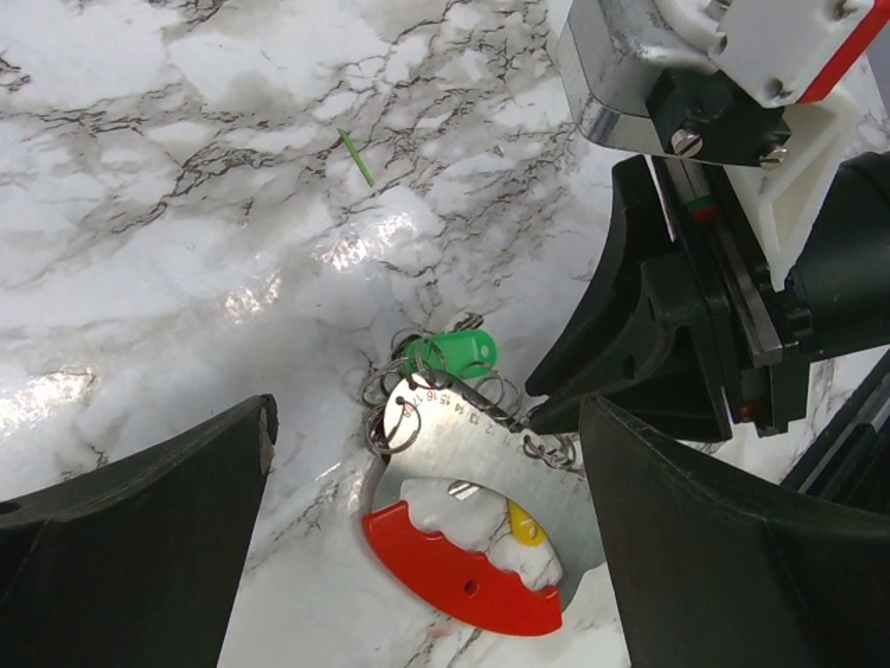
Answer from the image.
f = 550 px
Measured sideways from the fingers, the position of the green key @ x=462, y=354 is 1.3 cm to the right.
In this image, the yellow key @ x=526, y=529 sits on the gripper's right.
Counting only the direction the gripper points, the green key @ x=462, y=354 is ahead of the jaw tips by 7.4 cm.
For the fingertips to be even with the yellow key @ x=526, y=529, the arm must advance 1.6 cm.
